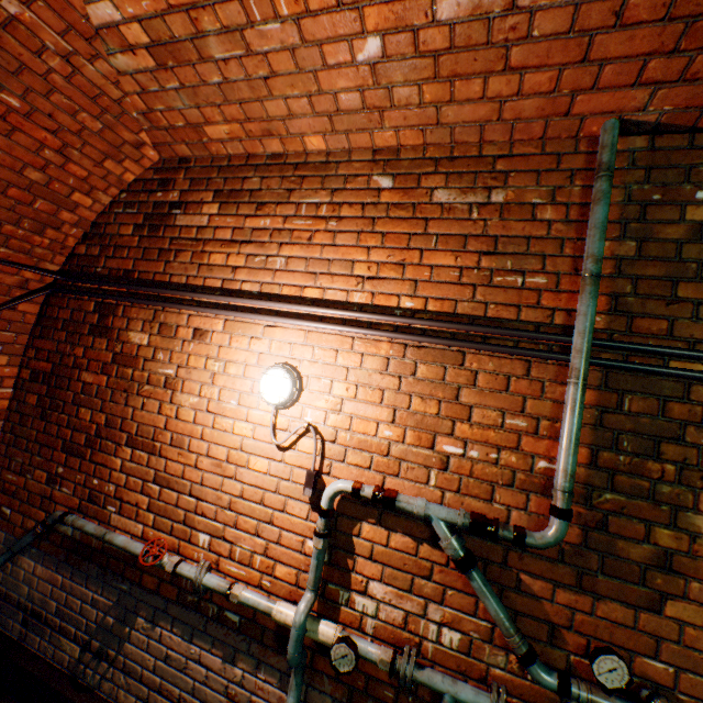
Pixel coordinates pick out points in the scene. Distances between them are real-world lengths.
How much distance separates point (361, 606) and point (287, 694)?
0.61m

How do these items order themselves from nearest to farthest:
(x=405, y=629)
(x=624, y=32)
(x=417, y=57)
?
1. (x=624, y=32)
2. (x=417, y=57)
3. (x=405, y=629)

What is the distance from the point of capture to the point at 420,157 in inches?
82.1

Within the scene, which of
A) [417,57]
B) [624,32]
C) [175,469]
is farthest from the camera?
[175,469]

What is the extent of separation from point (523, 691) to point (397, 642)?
590mm

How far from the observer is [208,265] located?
2.48 metres

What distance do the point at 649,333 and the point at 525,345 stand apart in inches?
20.6

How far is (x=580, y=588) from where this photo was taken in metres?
1.59

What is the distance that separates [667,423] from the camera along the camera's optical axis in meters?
1.57

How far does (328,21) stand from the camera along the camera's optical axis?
1.60 metres

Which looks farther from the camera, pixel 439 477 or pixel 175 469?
pixel 175 469

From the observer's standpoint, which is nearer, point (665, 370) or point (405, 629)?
point (665, 370)

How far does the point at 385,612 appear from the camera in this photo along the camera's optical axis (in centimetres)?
184

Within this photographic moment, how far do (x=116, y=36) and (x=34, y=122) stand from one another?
825 millimetres

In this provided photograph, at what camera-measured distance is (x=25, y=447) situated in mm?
2832

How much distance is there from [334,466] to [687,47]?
7.94ft

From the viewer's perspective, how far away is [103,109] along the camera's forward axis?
90.3 inches

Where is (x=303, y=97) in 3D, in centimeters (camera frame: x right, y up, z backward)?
(-27, 143, -198)

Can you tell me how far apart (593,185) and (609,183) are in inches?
2.5

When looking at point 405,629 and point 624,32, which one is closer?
point 624,32

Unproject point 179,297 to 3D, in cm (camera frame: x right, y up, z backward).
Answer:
(-124, 39, -253)

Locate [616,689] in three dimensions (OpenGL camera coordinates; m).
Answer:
(1.09, -1.39, -1.44)

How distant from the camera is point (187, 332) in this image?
2467 mm
